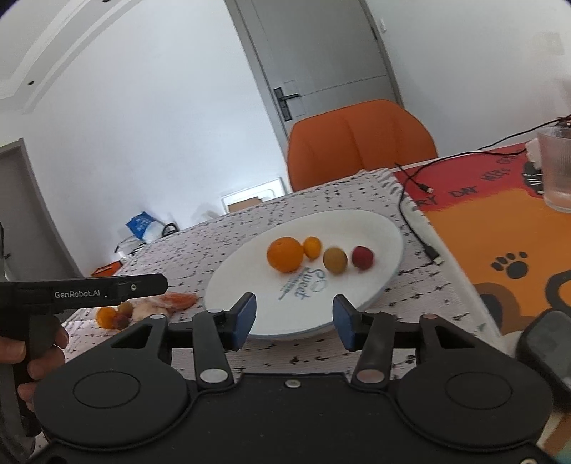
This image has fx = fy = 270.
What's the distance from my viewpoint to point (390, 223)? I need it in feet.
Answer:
It's 0.8 ft away.
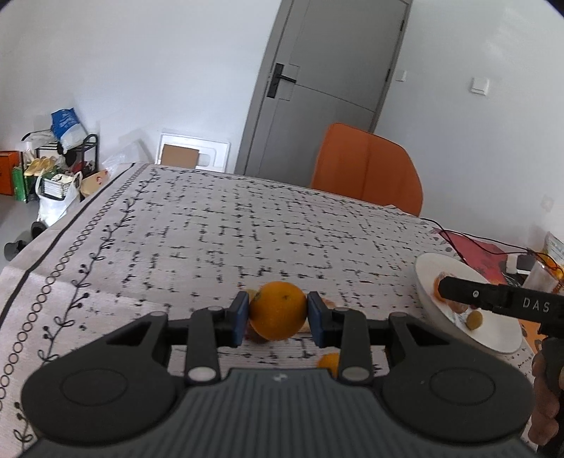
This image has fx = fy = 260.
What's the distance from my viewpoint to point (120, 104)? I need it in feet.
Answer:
It's 4.3 ft away.
